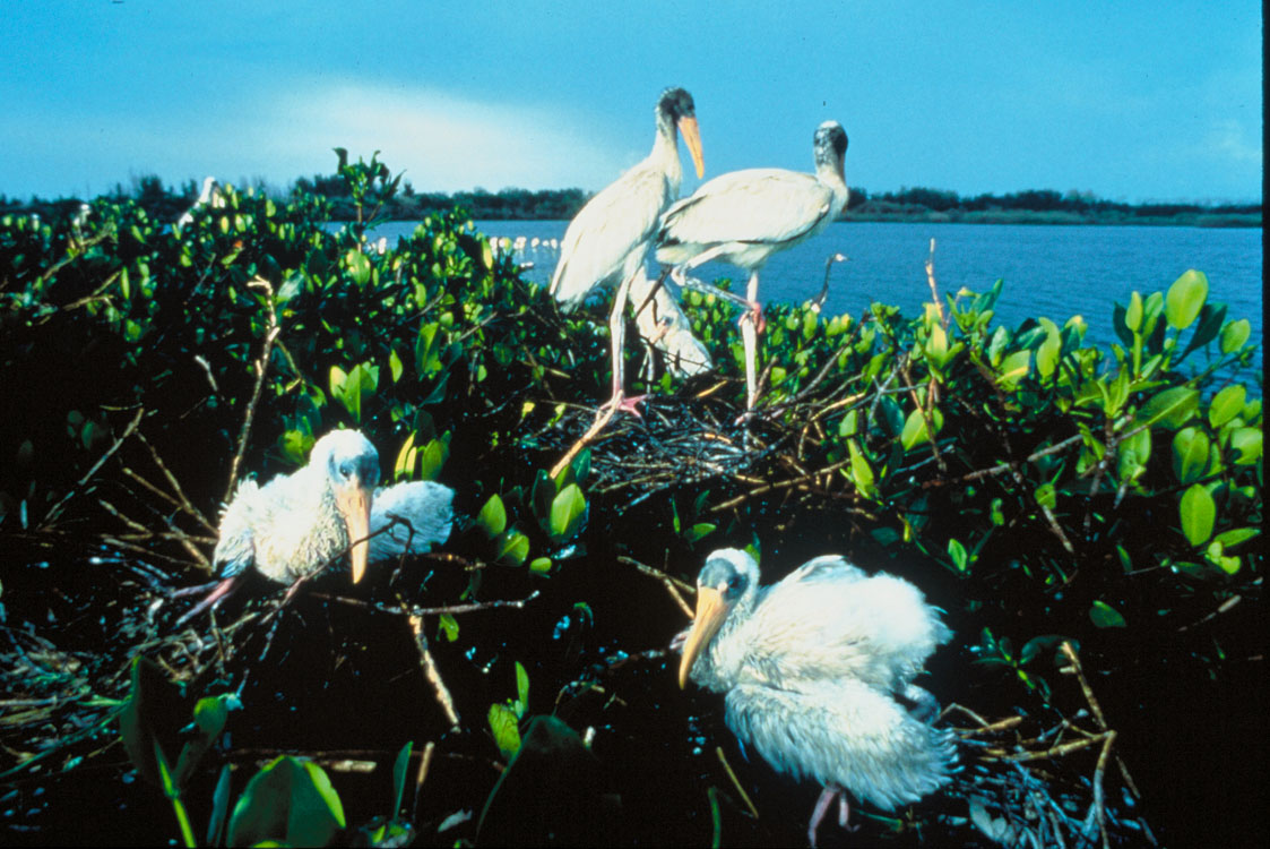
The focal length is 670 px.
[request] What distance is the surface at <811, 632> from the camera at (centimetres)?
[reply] Roughly 94.1 centimetres
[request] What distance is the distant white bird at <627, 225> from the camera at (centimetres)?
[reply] Roughly 203.2 centimetres
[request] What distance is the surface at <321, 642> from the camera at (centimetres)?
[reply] Roughly 78.1 centimetres
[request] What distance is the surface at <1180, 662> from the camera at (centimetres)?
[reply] Roughly 74.0 centimetres
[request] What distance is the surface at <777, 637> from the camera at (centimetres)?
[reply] Roughly 95.4 centimetres
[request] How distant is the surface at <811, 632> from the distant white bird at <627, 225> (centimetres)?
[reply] Roughly 144.0 centimetres
